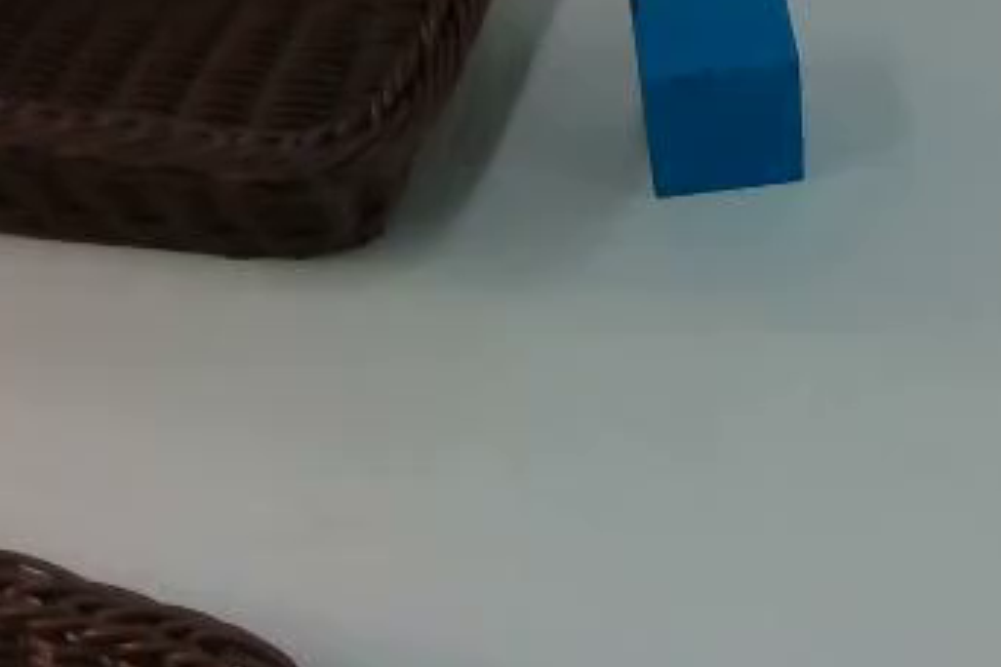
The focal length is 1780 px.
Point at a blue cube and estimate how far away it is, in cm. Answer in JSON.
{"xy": [715, 42], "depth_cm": 55.5}
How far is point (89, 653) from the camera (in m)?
0.404
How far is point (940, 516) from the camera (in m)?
0.491
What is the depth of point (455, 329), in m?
0.547
